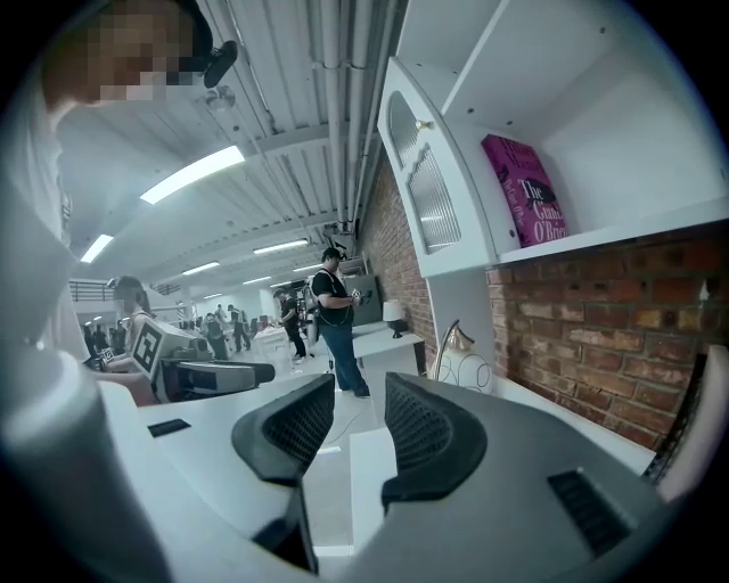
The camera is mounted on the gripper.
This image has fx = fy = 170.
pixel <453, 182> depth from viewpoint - 0.28 meters
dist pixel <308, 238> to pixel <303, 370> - 2.74 meters
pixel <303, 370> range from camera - 2.91 meters
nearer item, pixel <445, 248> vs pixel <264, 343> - pixel <445, 248>
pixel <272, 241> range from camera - 3.44 meters
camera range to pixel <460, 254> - 0.32 meters
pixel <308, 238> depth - 3.64 meters
